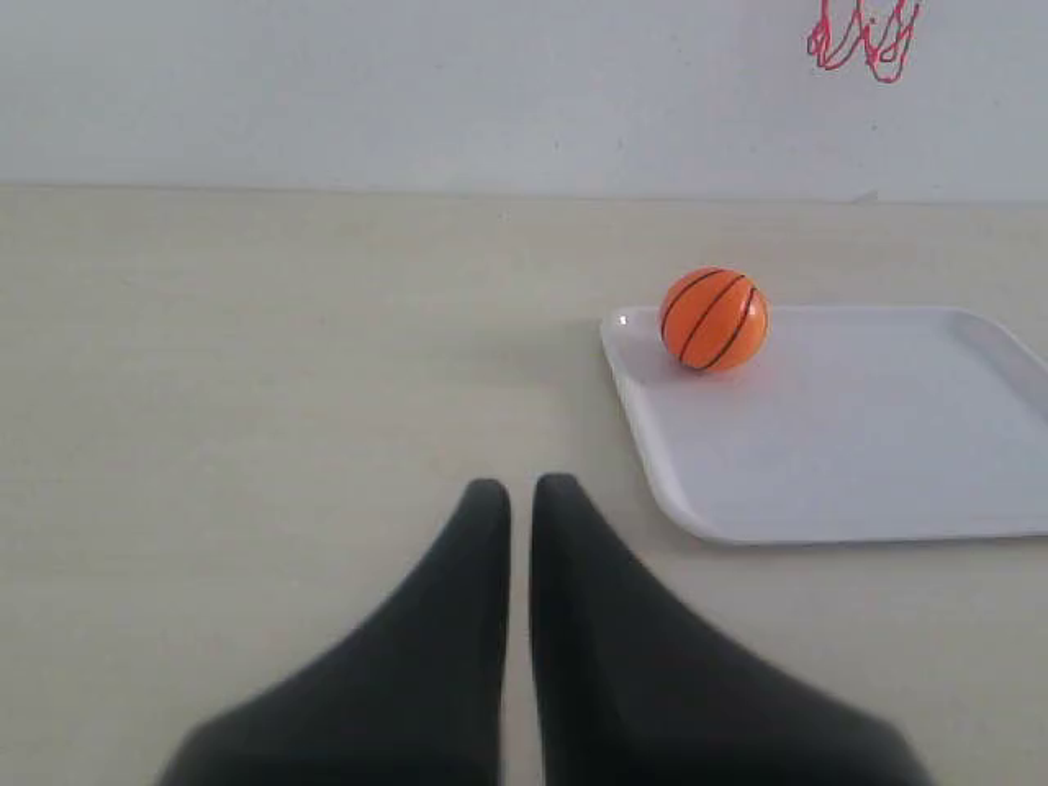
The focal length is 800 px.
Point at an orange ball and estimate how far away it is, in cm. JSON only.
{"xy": [714, 320], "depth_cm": 43.3}
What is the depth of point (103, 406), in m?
0.42
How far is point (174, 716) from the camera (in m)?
0.28
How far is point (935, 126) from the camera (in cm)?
66.0
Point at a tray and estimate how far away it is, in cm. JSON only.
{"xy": [850, 441], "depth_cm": 42.2}
